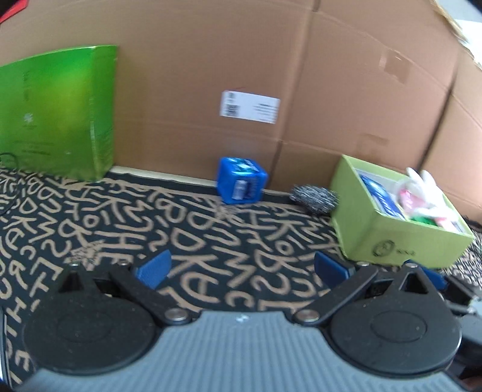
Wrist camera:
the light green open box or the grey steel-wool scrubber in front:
the light green open box
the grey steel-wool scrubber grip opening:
44 mm
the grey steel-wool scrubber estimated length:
81 mm
